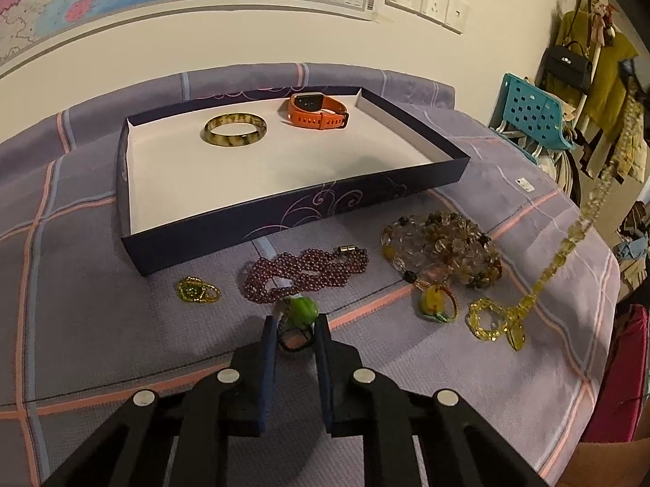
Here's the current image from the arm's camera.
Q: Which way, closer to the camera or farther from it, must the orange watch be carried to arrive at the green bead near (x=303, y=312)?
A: Closer.
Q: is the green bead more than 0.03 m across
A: No.
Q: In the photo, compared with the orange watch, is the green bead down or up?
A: Down.
